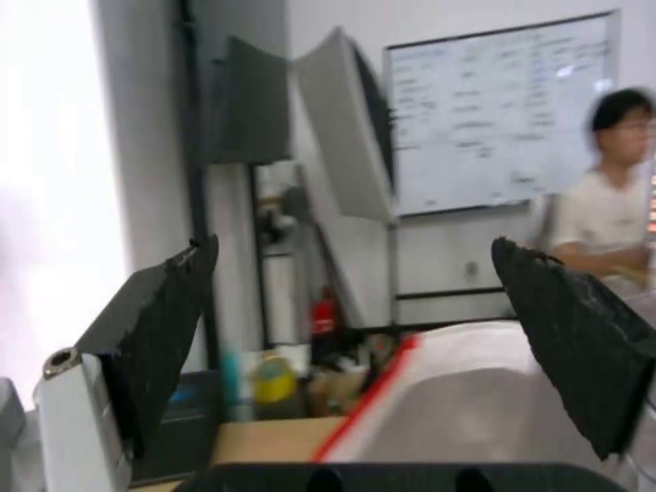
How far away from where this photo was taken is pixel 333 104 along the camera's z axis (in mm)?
1546

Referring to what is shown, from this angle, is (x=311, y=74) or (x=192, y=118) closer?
(x=192, y=118)

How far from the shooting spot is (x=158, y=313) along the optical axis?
0.087 metres

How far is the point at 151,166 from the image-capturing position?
0.730 meters

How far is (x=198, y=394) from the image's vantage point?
0.613 meters

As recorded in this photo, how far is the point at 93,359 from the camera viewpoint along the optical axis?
7.0 cm

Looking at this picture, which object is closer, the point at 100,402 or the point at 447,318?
the point at 100,402

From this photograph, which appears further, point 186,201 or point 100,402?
point 186,201

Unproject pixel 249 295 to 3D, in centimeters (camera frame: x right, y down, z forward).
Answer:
(-31.5, 14.7, 130.4)

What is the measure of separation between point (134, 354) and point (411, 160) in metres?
2.714

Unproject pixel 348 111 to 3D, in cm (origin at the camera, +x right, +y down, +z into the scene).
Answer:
(8.3, -44.6, 147.8)

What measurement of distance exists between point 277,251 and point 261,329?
0.505m

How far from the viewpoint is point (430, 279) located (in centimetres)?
283.1

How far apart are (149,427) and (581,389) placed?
111mm

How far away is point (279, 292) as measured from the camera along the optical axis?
1787 millimetres

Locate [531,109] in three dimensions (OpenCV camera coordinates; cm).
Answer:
(152.7, -76.8, 249.2)

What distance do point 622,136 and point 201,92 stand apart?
1.794 m

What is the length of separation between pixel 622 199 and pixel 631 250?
22.5 centimetres

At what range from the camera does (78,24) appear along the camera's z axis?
1.920ft

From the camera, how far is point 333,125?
161.6 cm

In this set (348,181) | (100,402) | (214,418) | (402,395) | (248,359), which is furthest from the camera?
(348,181)

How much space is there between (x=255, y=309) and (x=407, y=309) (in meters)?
1.812

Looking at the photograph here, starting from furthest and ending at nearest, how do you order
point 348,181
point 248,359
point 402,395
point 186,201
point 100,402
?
point 348,181
point 248,359
point 186,201
point 402,395
point 100,402
